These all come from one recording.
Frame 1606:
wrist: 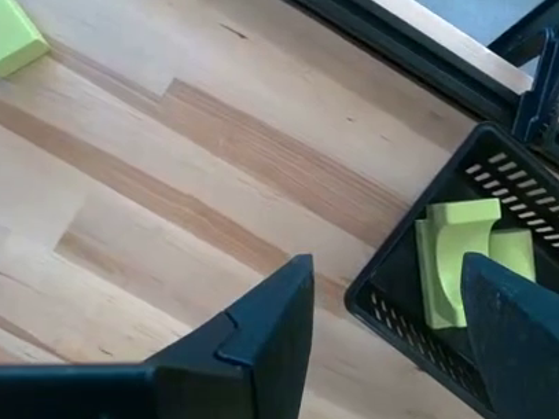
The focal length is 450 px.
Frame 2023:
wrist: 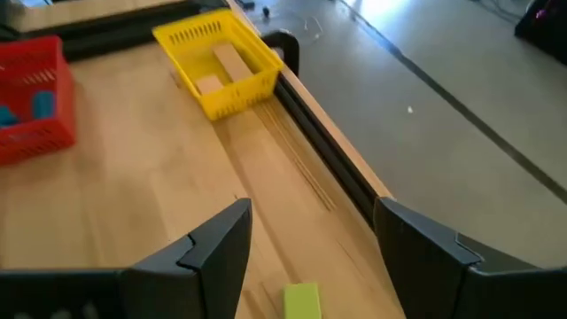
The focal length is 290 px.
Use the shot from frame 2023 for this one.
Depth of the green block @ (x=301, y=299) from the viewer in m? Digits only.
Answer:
0.240
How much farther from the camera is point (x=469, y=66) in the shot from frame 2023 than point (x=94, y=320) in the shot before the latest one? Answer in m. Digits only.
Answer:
1.575
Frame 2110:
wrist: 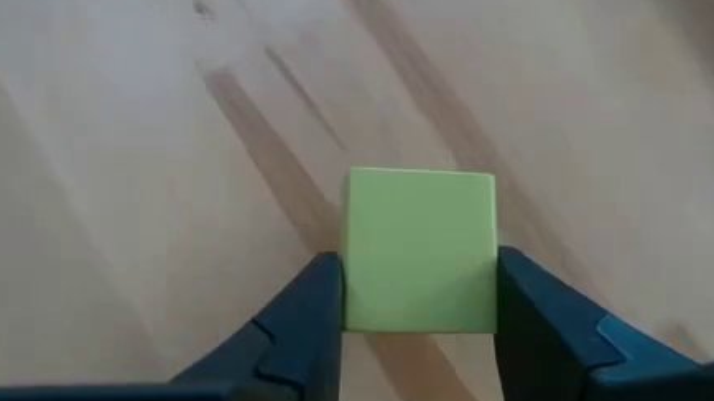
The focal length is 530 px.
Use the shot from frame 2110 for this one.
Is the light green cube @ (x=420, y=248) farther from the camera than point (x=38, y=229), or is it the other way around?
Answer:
point (x=38, y=229)
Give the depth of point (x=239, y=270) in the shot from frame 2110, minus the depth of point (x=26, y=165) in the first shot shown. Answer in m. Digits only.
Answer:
-0.127
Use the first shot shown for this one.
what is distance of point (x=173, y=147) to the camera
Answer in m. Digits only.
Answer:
0.258
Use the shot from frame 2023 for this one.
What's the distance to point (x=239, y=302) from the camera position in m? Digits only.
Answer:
0.249
